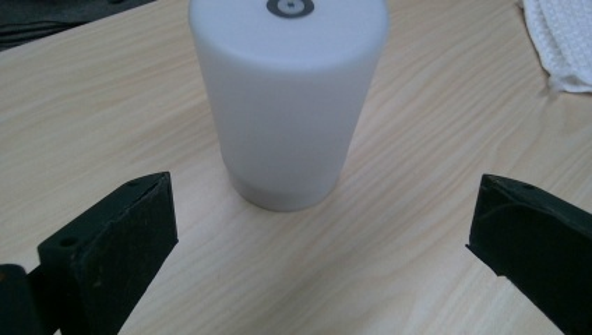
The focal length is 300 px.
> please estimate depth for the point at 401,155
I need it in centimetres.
approx. 23.1 cm
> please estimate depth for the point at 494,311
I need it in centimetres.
approx. 17.7 cm
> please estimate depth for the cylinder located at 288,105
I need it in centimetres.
approx. 11.8 cm
